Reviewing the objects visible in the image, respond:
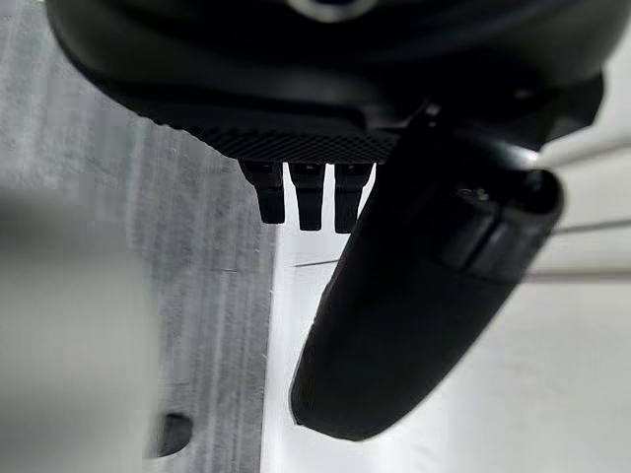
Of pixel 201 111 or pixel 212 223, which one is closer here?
pixel 201 111

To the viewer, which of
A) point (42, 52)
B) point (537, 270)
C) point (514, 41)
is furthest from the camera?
point (42, 52)

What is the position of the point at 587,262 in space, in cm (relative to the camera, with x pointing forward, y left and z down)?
(14.9, -12.9, 0.6)

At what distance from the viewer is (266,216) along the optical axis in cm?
15.8

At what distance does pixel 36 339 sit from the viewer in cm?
13.7

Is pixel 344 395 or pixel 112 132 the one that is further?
pixel 112 132

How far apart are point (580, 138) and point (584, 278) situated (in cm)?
7.4

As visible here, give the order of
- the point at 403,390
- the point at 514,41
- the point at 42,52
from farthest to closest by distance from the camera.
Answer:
the point at 42,52, the point at 403,390, the point at 514,41

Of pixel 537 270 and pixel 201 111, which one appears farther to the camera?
pixel 537 270

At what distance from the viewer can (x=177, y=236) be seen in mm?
555

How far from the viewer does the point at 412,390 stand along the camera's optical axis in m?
0.06

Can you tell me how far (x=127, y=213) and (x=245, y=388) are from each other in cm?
39.5

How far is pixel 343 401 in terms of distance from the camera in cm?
6.4

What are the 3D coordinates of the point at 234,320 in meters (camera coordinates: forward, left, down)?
(0.584, 0.192, 0.139)

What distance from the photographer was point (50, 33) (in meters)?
0.49

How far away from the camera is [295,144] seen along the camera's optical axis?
0.224 ft

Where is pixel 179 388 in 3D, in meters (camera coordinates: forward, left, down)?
(0.528, 0.272, 0.247)

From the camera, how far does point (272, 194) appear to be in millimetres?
144

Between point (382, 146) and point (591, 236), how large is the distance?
148mm

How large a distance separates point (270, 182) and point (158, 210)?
503 mm

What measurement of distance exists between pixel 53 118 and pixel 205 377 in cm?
52.0

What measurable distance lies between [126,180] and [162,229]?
102mm

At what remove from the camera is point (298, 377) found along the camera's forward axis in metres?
0.07
